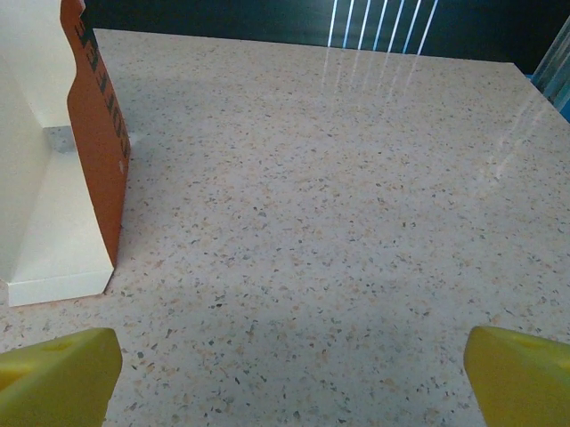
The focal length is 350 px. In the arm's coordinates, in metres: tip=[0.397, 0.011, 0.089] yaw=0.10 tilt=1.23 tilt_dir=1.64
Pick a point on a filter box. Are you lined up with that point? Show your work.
Filter box: at (62, 178)
Going straight down, the gripper lands at: (275, 423)
Error right in the picture ≈ -0.147 m
Error up in the picture ≈ 0.142 m
Picture right, in the arm's axes = (cos(yaw), sin(yaw)) = (cos(0.10), sin(0.10)) = (0.995, 0.100)
Picture up, in the arm's axes = (-sin(yaw), cos(yaw)) = (-0.100, 0.995)
Move = error right × picture right + error up × picture up = -0.147 × (0.995, 0.100) + 0.142 × (-0.100, 0.995) = (-0.160, 0.127) m
Target = tip + move = (0.397, 0.011) + (-0.160, 0.127) = (0.237, 0.138) m
Distance to move = √((-0.160)² + 0.127²) = 0.204 m
Lined up (within 0.02 m)? 0.204 ≥ 0.02, so no
